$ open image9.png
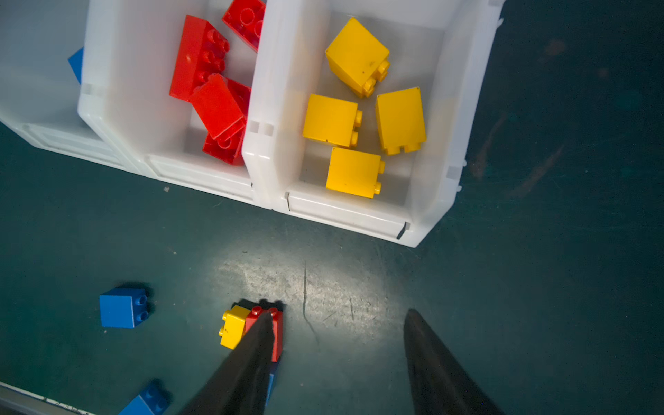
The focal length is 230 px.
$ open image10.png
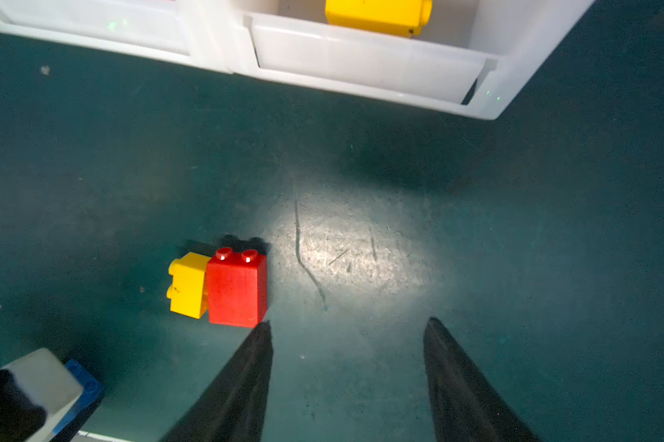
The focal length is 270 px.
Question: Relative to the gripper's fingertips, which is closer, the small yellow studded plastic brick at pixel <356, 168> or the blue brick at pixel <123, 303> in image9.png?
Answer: the small yellow studded plastic brick

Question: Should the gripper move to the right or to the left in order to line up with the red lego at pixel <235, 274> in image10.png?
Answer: left

